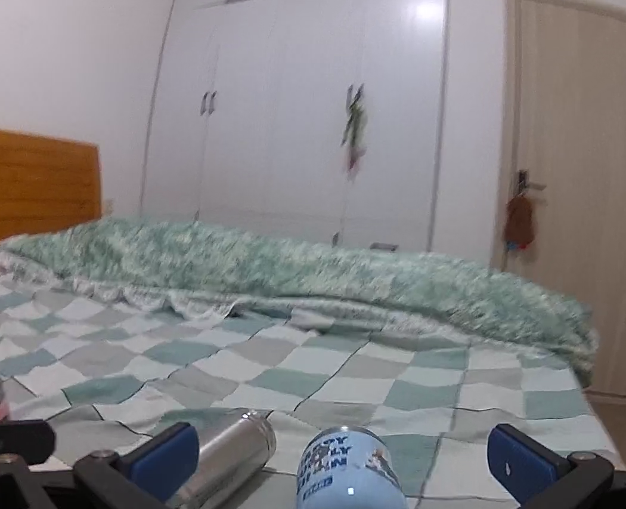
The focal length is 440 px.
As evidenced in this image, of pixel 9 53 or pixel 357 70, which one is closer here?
pixel 9 53

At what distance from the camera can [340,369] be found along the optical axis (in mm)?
693

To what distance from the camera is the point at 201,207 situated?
242.8 centimetres

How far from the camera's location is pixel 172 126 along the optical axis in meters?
2.49

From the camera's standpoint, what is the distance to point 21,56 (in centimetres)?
158.4

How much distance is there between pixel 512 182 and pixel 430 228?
44.8 centimetres

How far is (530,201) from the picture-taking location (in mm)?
1857

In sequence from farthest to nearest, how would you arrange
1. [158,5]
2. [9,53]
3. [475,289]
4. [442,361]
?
[158,5], [9,53], [475,289], [442,361]

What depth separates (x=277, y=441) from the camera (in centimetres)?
43.4

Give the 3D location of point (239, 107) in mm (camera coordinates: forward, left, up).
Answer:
(2342, 405, 815)

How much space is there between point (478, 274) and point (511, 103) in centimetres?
128.8

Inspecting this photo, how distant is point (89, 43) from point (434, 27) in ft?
5.83

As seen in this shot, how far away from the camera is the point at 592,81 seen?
1.75m

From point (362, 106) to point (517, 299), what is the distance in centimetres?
148.5

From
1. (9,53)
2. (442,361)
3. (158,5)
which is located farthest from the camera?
(158,5)

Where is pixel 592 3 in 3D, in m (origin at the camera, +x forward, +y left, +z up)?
(1.714, -1.399, 1.400)

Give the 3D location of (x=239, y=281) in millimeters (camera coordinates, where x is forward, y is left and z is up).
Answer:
(1044, 173, -61)

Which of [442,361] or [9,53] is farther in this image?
[9,53]

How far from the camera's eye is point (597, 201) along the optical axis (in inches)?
69.56

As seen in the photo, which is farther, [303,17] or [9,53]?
[303,17]

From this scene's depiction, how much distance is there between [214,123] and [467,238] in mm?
1489

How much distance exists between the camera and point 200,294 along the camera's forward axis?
3.388ft

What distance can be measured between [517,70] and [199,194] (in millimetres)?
1793
